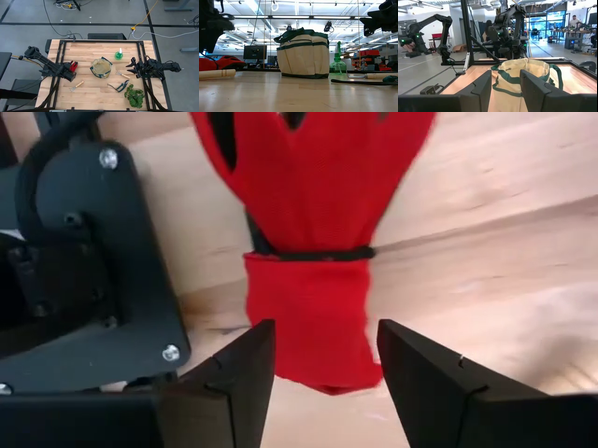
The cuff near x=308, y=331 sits 2.0 inches from the gripper's fingertips.
